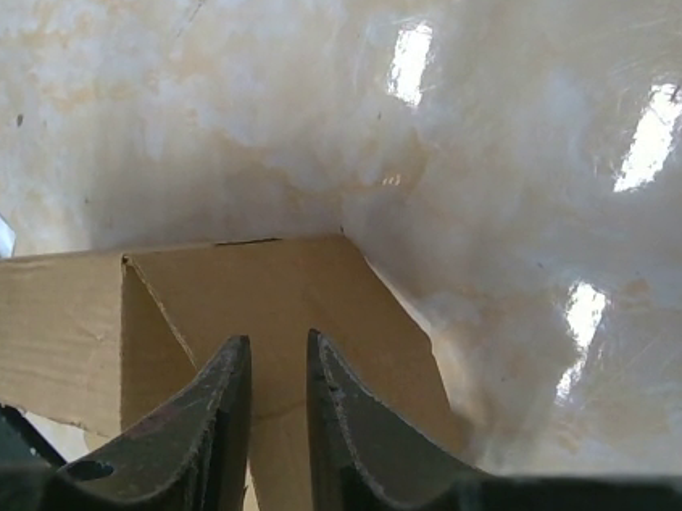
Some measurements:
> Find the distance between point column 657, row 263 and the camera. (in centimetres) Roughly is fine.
17 cm
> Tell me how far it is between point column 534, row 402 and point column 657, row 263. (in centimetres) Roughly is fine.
6 cm
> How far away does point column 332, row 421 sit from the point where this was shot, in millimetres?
94 mm
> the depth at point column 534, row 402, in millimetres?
201 mm
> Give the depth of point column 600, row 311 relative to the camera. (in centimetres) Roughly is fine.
18 cm
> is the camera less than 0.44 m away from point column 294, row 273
Yes
